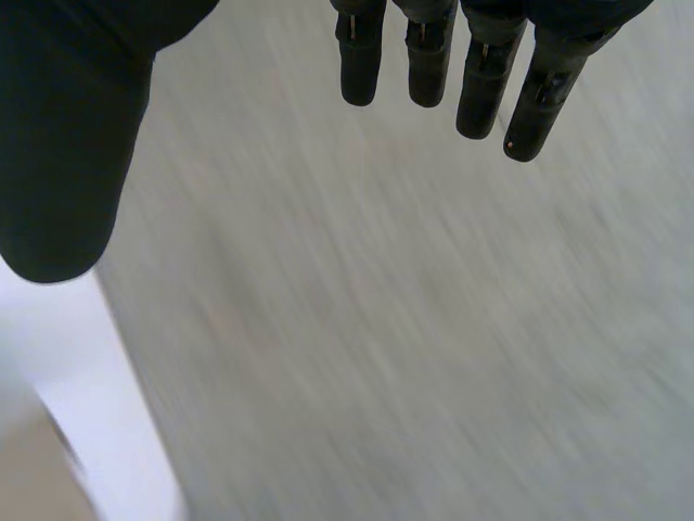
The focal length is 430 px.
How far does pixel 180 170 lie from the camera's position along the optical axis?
1.806 ft

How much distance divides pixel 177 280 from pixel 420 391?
1.152 ft

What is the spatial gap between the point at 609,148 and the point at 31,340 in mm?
709

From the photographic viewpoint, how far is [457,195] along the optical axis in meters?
0.566

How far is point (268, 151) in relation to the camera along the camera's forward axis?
55.4 centimetres

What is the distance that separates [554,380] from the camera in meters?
0.578

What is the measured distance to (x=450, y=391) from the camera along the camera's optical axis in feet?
1.875

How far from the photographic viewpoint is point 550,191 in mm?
572

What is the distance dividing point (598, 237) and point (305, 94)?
43.7 cm

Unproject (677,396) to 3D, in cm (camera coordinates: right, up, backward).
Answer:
(46.3, -19.3, -58.6)

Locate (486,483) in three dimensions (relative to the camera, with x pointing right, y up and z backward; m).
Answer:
(0.194, -0.307, -0.576)

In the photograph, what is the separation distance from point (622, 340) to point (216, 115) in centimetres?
62.4

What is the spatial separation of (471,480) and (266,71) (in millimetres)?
608

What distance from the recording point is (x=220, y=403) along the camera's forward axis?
55.9 cm

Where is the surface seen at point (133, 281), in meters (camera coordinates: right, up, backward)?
(-0.271, -0.032, -0.551)

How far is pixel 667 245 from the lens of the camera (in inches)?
22.90

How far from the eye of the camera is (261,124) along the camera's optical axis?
55.3cm

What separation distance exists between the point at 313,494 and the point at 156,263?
14.52 inches
